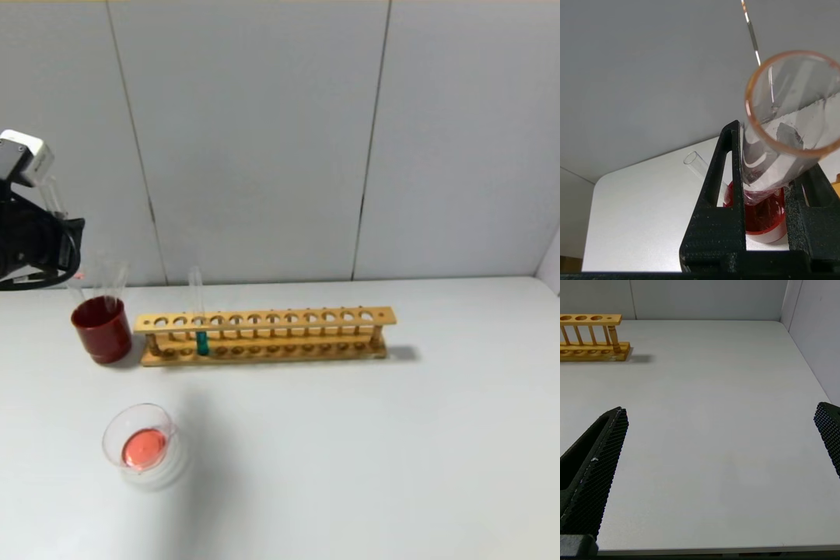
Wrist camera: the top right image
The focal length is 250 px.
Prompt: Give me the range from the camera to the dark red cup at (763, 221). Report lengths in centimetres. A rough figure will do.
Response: 35

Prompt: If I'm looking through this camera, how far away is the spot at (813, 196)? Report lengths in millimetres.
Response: 85

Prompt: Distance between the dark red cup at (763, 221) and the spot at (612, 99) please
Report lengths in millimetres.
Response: 286

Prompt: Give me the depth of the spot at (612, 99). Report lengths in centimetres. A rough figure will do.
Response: 40

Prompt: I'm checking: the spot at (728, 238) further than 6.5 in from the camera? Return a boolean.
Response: False

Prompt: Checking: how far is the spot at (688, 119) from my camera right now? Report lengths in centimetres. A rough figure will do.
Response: 45

